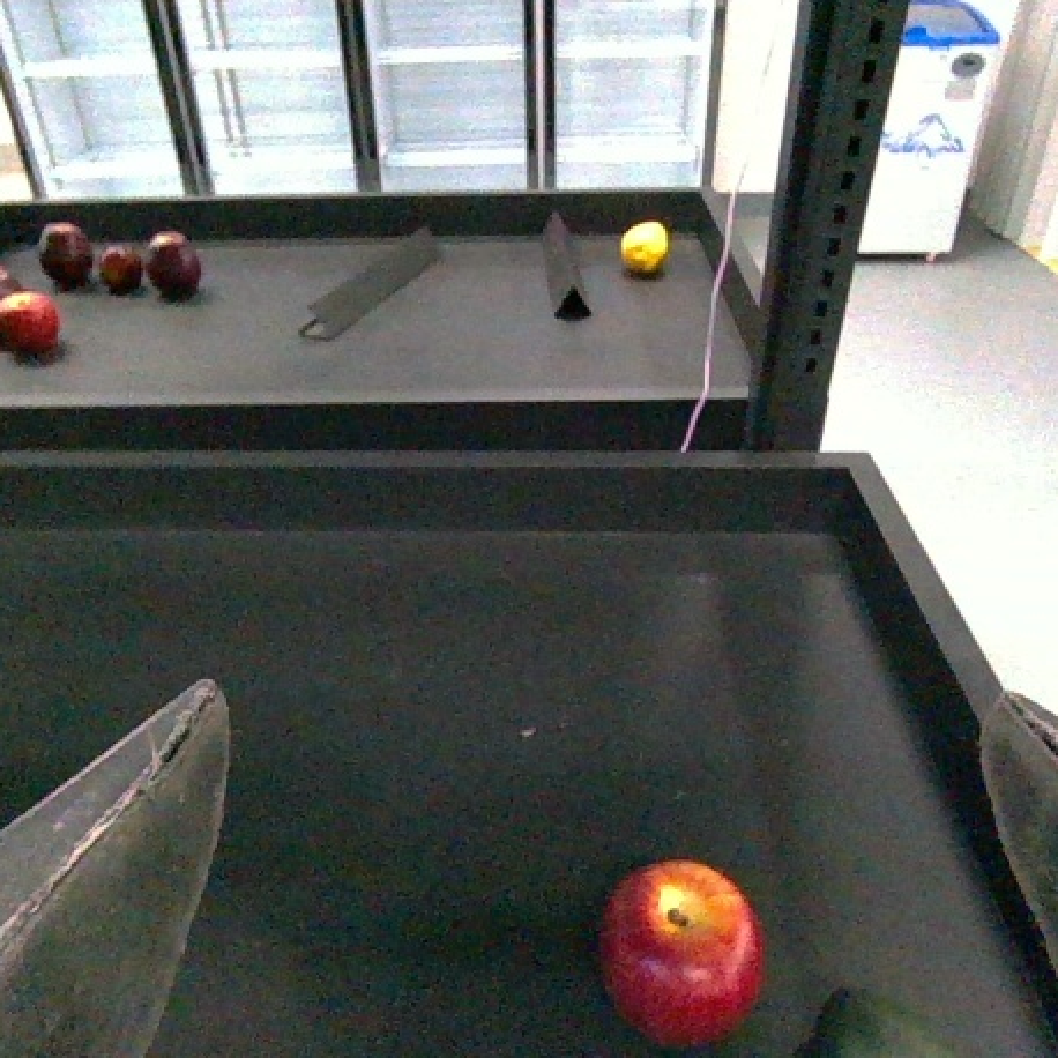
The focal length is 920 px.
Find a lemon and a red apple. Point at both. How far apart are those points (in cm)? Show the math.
Lemon: at (645, 243), depth ≈ 134.2 cm
Red apple: at (680, 929), depth ≈ 44.5 cm
Gap in the image plane ≈ 60.5 cm
Depth gap = 134.2 - 44.5 = 89.7 cm
Total distance = sqrt(gap in the image plane^2 + depth gap^2) = sqrt(60.5^2 + 89.7^2) = 108.2 cm
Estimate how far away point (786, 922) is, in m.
0.51
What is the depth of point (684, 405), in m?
0.89
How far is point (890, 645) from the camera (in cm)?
68.8
